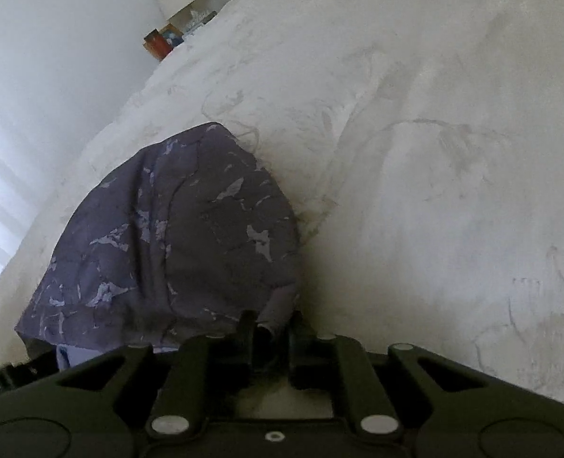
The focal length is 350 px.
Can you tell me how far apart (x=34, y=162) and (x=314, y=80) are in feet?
4.110

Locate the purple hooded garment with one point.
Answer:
(177, 241)

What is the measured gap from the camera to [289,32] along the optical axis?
0.321 meters

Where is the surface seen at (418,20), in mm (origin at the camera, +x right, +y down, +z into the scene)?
(91, -141, 194)

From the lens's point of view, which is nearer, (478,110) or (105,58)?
(478,110)

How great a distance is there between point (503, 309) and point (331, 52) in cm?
21.4

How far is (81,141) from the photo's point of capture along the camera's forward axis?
115.9 centimetres

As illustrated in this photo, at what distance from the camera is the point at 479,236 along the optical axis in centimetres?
9.7

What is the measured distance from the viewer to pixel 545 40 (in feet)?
0.388

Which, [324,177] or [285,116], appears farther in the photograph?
[285,116]

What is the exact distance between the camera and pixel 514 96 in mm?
115

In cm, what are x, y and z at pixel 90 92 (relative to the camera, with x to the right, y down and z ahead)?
(-72.5, -53.2, 113.9)

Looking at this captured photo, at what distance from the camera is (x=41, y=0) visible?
0.896m

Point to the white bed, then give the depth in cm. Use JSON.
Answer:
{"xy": [463, 165], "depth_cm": 11.4}

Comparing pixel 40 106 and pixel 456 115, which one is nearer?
pixel 456 115

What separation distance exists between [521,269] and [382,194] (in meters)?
0.062

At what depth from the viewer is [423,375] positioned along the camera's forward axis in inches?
2.75

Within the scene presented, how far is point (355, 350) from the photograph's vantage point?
8.6cm

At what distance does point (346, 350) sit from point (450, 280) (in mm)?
40
